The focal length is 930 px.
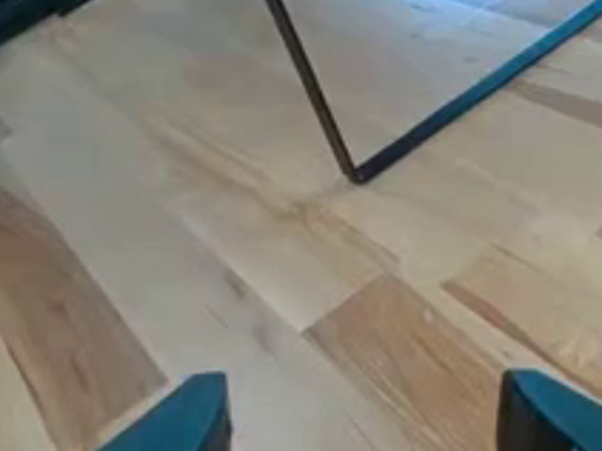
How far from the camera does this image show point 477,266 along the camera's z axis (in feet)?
1.020

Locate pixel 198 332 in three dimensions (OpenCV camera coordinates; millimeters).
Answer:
(-38, 39, 336)

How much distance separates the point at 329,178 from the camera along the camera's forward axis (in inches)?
15.23

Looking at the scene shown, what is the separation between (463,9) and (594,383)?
0.257 meters

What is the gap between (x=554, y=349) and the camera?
10.68 inches

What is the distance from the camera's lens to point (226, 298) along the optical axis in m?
0.345

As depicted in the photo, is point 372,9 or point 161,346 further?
point 372,9

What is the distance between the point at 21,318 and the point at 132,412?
0.315ft

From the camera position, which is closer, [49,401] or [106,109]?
[49,401]

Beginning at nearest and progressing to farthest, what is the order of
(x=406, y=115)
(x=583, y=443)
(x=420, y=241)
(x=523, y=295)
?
1. (x=583, y=443)
2. (x=523, y=295)
3. (x=420, y=241)
4. (x=406, y=115)

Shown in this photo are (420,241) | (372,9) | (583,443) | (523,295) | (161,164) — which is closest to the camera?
(583,443)

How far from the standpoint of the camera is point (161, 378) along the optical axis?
32.3 centimetres

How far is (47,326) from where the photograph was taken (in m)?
0.375

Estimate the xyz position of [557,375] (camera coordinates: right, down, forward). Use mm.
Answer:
(73, 43, 263)

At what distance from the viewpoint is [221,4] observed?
0.597 meters

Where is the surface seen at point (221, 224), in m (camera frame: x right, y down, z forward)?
(-0.034, 0.000, 0.389)

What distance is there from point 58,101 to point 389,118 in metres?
0.246

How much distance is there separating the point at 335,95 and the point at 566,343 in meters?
0.206

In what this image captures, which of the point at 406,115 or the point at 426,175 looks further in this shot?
the point at 406,115

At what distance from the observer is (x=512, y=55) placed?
1.349 feet

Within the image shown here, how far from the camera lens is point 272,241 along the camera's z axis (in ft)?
1.199

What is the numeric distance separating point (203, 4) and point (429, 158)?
28.8cm

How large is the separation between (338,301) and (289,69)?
0.194 meters
